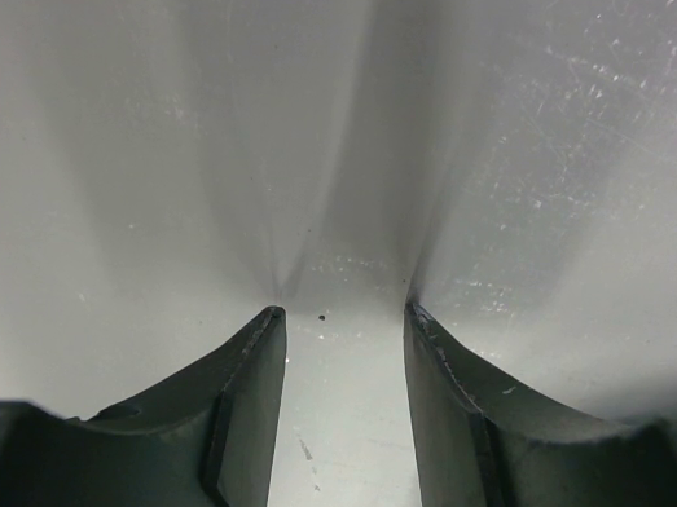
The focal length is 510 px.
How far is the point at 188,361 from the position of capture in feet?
0.593

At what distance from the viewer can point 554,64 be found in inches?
3.88

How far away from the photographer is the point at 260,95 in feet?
0.363

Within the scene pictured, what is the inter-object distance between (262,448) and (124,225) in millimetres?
73

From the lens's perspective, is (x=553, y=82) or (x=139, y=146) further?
(x=139, y=146)

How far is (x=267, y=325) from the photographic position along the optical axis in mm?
125

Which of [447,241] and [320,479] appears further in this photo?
[320,479]

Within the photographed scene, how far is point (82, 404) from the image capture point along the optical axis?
21.1 centimetres

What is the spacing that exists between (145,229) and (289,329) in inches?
2.10

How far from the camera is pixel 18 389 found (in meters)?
0.210

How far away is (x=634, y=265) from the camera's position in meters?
0.128

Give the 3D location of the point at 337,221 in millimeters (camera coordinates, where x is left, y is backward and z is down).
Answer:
(0, -131, -8)

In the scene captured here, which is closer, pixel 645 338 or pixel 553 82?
pixel 553 82

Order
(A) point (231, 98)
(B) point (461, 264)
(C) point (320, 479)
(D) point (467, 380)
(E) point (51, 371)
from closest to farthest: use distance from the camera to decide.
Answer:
1. (D) point (467, 380)
2. (A) point (231, 98)
3. (B) point (461, 264)
4. (E) point (51, 371)
5. (C) point (320, 479)

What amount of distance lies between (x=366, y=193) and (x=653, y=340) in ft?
0.313

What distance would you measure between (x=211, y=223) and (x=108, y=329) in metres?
0.068

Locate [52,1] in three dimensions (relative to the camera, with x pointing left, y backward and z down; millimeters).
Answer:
(59, -103, -52)

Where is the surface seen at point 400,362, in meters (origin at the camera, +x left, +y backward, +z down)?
(-0.020, -0.166, 0.036)

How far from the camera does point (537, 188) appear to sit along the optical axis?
0.385 feet

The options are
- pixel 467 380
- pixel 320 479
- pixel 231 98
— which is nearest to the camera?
pixel 467 380

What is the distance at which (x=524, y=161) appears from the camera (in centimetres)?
11.3

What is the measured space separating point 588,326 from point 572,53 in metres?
0.081

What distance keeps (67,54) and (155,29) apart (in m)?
0.023
